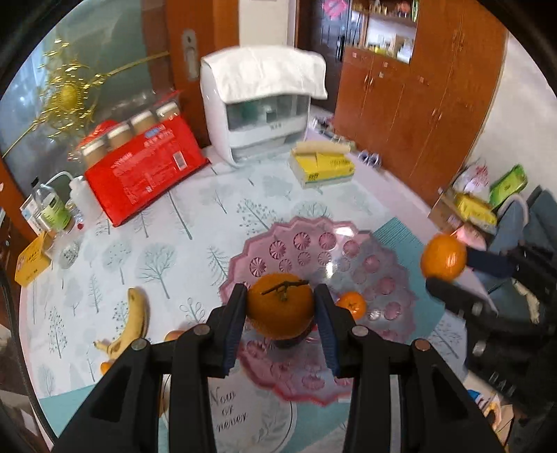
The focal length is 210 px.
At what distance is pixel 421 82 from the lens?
3.357 feet

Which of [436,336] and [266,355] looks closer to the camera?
[266,355]

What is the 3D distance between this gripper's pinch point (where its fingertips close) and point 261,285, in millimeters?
23

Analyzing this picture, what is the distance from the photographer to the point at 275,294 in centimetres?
10.4

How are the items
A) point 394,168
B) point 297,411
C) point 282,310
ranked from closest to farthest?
point 282,310, point 297,411, point 394,168

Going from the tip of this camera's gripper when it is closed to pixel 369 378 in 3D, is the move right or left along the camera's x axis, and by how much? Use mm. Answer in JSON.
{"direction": "right", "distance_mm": 28}

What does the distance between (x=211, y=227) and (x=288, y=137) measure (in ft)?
1.052

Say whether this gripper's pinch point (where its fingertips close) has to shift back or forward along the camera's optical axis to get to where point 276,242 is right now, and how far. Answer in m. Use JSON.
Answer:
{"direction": "forward", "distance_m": 0.206}

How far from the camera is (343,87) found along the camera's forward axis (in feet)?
5.556

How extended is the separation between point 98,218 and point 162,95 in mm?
386

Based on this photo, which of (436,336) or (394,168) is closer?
(436,336)

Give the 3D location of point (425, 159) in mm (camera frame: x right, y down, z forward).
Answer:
(1225, -628, 1369)

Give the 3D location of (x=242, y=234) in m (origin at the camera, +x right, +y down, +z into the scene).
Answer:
(-0.066, -0.003, 0.408)

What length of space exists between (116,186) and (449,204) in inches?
69.40

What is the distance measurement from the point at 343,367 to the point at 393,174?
2.101 metres

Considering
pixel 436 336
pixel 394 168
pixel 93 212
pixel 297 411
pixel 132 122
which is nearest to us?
pixel 297 411

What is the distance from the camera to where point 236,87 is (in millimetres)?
341

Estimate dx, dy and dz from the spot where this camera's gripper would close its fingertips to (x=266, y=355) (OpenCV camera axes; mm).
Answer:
(-13, 119, 115)

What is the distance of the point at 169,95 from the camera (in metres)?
0.397

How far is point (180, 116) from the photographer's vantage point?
0.420 m

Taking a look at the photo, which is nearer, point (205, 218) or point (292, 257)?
point (292, 257)

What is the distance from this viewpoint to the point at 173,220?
0.426 meters

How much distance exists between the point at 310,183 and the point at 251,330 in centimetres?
34.5

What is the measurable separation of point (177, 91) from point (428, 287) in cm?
61.1

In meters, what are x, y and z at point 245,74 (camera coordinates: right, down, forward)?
(-0.063, -0.324, 0.338)

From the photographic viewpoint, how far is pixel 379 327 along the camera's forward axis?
0.890 ft

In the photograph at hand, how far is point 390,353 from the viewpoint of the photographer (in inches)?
2.56
